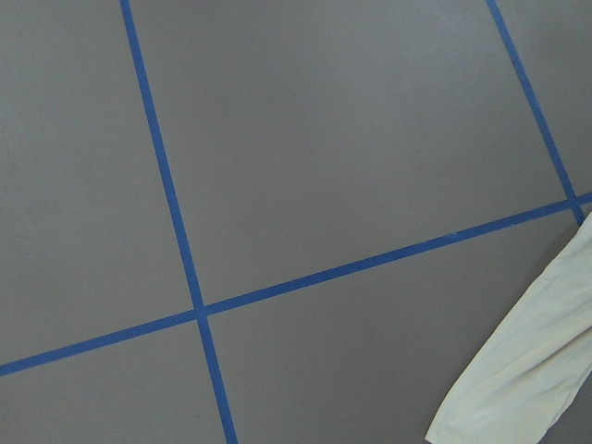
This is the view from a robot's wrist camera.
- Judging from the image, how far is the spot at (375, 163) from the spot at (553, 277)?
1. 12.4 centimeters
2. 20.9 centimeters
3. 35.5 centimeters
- 2
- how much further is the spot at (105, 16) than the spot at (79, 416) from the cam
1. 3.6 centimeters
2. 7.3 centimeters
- 2
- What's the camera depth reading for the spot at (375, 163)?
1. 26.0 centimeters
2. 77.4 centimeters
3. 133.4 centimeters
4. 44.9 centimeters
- 4
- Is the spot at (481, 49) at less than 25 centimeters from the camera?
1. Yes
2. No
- 2
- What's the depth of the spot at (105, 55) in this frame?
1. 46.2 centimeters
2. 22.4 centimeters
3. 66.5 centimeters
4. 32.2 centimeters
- 1
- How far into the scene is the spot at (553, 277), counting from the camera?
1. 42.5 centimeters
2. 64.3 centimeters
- 1
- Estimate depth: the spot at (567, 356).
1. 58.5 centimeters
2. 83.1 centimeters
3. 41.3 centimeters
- 3
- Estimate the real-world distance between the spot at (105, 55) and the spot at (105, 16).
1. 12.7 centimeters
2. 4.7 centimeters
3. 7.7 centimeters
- 2
